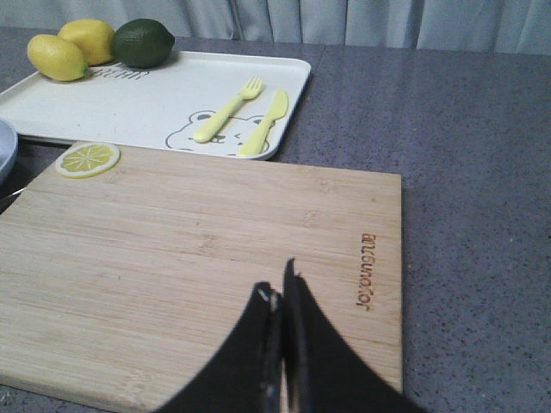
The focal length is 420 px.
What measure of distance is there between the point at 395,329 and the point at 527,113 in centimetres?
37.3

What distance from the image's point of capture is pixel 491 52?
645 mm

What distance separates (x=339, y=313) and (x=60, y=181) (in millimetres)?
277

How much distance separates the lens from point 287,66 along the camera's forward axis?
60.8cm

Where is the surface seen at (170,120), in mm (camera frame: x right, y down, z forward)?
(-120, -90, 500)

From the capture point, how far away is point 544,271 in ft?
1.025

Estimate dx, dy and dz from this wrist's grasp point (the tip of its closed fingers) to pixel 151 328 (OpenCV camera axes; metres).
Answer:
(-0.078, 0.050, 0.148)

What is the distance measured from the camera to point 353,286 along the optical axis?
0.284 metres

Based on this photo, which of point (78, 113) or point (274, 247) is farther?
point (78, 113)

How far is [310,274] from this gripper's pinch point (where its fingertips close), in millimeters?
180

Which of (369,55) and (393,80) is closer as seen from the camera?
(393,80)

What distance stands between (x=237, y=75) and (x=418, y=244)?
373mm

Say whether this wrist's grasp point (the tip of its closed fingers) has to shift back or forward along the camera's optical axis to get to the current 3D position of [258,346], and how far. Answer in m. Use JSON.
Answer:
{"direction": "back", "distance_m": 0.036}

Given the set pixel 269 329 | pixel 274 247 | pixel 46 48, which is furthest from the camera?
pixel 46 48

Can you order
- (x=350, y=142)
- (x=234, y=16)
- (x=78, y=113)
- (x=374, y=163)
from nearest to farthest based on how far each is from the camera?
(x=374, y=163)
(x=350, y=142)
(x=78, y=113)
(x=234, y=16)

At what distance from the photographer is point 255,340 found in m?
0.083

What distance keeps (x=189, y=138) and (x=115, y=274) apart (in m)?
0.207

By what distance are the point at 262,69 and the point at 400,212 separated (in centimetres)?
35.4

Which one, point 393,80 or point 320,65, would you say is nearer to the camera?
point 393,80

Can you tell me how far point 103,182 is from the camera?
383mm

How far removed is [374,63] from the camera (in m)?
0.627

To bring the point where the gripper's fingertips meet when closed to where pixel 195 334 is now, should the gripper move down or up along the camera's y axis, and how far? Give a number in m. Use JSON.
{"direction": "down", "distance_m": 0.052}

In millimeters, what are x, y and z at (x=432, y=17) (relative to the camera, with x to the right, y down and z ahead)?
(239, -268, 640)

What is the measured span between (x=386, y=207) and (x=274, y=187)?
0.097m

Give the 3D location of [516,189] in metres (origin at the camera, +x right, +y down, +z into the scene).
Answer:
(0.221, -0.006, 0.387)

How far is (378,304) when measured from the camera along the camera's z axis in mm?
273

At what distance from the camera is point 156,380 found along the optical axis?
23.8 centimetres
